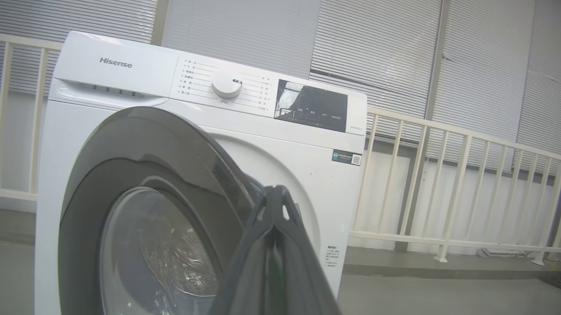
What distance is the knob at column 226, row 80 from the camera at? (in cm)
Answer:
38.4 centimeters.
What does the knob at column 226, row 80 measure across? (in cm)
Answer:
5.3 centimeters.
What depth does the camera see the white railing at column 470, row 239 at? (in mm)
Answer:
1234 millimeters.
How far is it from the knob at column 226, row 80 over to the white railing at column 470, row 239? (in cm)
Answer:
161.9 centimeters.
